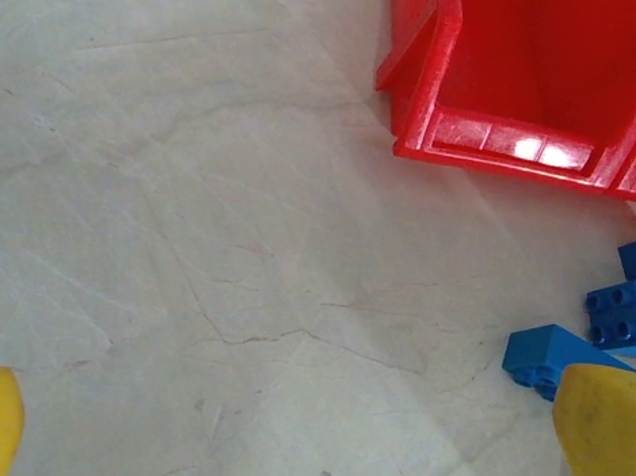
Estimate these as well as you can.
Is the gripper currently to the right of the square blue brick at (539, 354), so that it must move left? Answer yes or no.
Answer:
no
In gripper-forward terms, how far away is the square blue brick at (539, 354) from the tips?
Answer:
0.113 m.
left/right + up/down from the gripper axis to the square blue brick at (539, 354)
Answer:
Right by 0.115 m, down by 0.096 m.
